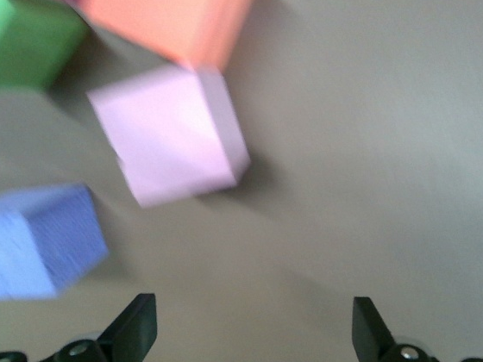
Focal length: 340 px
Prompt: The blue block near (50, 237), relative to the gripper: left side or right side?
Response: Left

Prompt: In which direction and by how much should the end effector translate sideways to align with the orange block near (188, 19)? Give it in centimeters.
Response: Left: 3.2 cm

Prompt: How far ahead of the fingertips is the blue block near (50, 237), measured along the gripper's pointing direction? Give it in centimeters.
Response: 5.4 cm

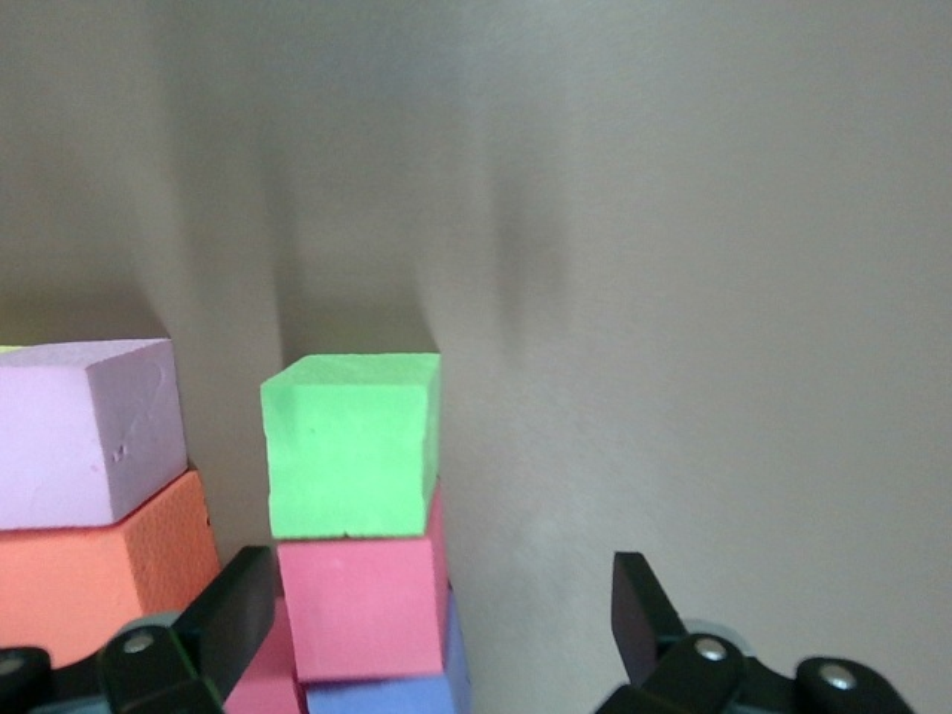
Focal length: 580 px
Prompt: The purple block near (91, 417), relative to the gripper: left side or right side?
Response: Left

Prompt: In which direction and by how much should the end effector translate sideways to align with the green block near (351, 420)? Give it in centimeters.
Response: Left: 3.5 cm

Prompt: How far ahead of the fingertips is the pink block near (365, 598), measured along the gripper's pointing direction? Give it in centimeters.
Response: 4.7 cm

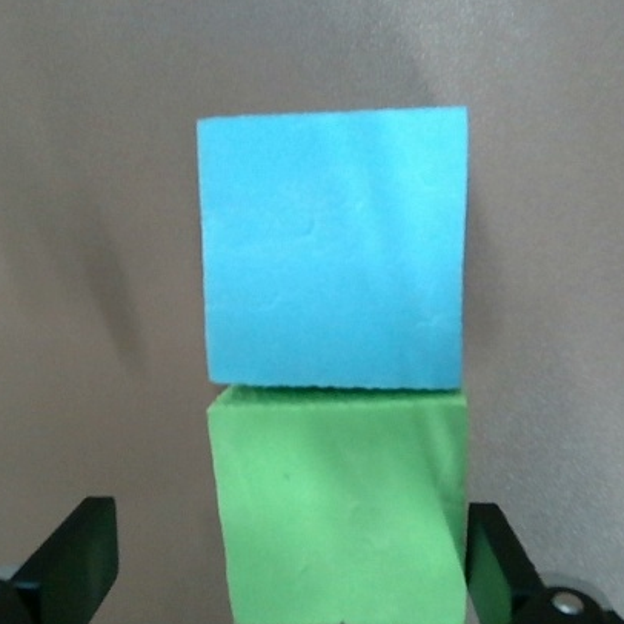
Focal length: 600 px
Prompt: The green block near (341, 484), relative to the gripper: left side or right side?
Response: Right

